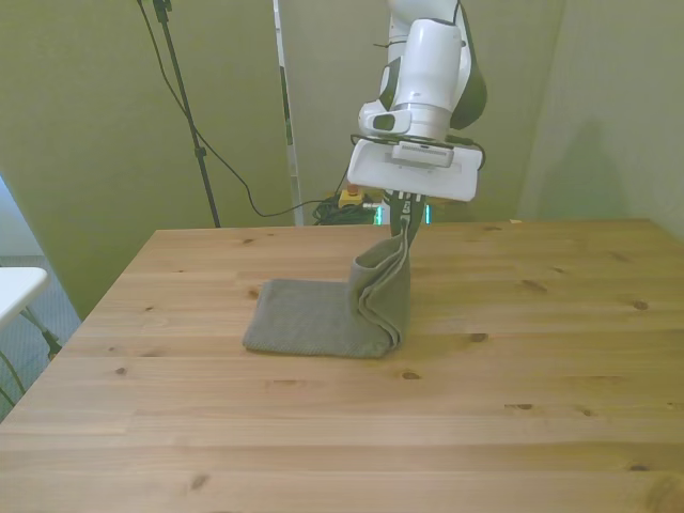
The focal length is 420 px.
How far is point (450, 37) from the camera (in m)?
0.593
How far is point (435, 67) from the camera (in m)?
0.596
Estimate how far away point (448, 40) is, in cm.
59.2
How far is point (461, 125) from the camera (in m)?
0.724
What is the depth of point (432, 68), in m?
0.596
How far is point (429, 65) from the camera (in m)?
0.597
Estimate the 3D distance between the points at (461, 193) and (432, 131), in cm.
10.6
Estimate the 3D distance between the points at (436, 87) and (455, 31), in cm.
8.2
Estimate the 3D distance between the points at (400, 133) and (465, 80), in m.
0.183
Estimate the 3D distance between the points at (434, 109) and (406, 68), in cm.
8.2
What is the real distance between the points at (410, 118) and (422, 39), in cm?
11.3
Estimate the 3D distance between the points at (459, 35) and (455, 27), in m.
0.014
